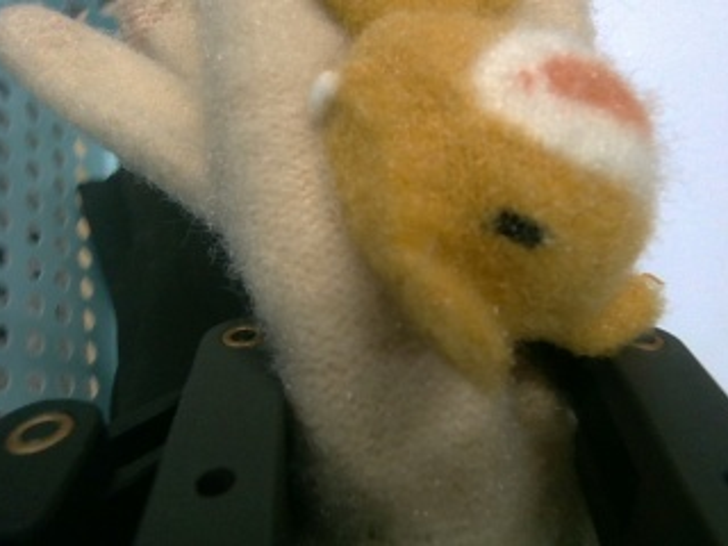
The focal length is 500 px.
Please tell me the depth of the plush toy near [435, 228] as seen from the camera. [mm] Answer in a sentence.
=> Its depth is about 64mm.
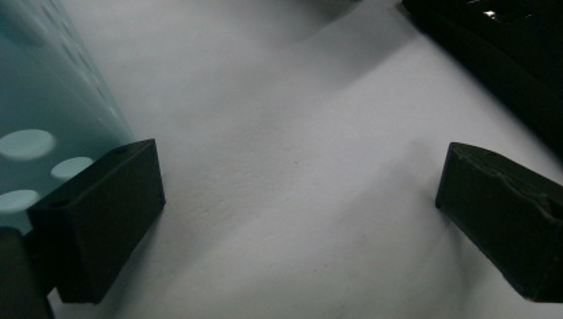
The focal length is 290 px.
Please tell me the depth of point [377, 157] as seen from the camera. [mm] Answer in a sentence.
=> Its depth is about 104mm.
